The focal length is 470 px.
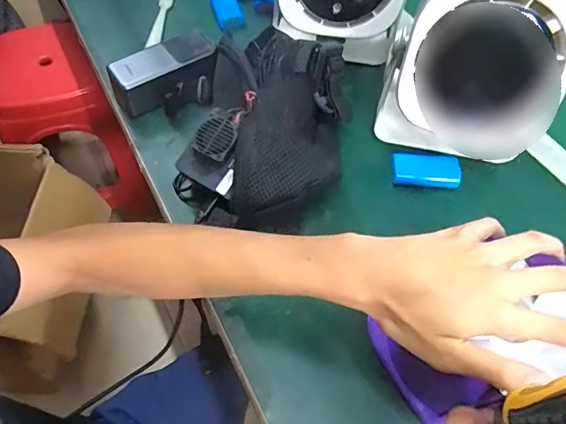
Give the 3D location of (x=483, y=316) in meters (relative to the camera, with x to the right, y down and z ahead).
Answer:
(0.128, 0.067, 0.319)

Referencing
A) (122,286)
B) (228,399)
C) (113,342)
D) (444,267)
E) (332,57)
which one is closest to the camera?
(444,267)

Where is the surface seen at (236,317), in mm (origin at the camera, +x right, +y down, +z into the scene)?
(-44, 98, 436)

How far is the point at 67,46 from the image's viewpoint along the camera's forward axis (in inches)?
37.50

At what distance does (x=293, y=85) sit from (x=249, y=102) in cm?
6.2

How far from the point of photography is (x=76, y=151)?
1409 mm

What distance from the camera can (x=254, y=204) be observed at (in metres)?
0.44

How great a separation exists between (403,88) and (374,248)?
203 millimetres

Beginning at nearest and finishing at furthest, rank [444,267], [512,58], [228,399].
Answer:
1. [444,267]
2. [512,58]
3. [228,399]

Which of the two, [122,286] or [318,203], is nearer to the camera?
[122,286]

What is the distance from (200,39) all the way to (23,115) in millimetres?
574

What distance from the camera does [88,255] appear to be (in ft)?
1.15

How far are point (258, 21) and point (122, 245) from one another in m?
0.46

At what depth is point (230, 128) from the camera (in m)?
0.45

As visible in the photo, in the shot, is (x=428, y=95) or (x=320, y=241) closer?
(x=320, y=241)

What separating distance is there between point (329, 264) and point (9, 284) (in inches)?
8.70

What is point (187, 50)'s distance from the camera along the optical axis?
533 millimetres

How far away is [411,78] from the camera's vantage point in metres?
0.47

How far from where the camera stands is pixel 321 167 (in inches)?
17.50

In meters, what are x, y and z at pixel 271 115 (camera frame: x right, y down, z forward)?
(-0.013, -0.101, 0.488)

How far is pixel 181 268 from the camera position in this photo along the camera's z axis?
1.175 ft

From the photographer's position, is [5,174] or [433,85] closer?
[433,85]

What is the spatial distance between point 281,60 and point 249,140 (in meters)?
0.11
